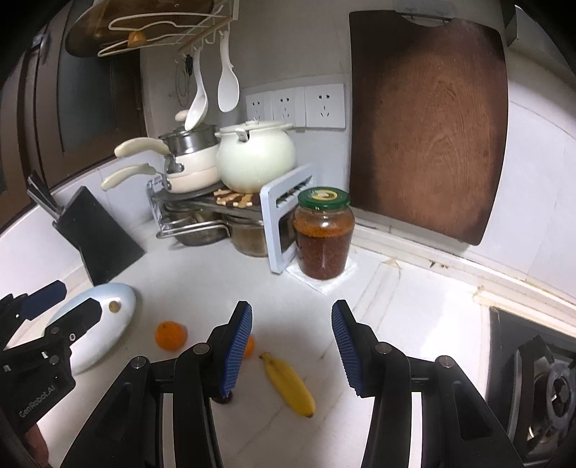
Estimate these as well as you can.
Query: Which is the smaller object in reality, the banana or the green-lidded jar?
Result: The banana
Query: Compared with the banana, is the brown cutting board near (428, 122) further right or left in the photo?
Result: Right
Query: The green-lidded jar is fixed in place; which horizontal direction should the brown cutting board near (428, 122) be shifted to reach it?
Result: Left
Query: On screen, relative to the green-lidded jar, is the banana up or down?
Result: Down
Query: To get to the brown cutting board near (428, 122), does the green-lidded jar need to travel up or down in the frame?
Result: Up
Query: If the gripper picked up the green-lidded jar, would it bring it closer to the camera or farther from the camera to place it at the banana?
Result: Closer
